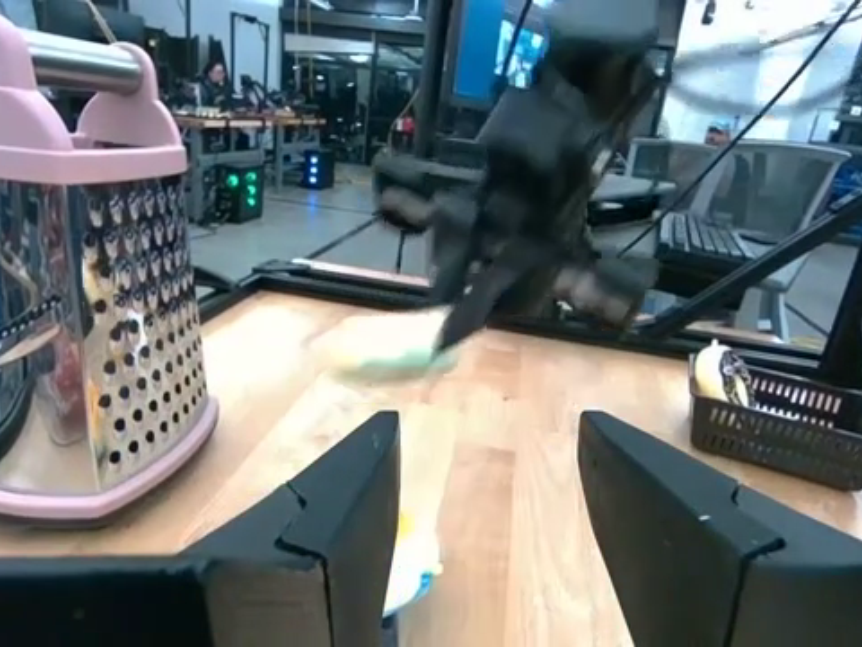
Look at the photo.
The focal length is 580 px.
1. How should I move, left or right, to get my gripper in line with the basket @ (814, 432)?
Confirmed: right.
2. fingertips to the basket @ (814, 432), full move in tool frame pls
Move 28.6 cm right, 17.4 cm down and 30.1 cm forward.
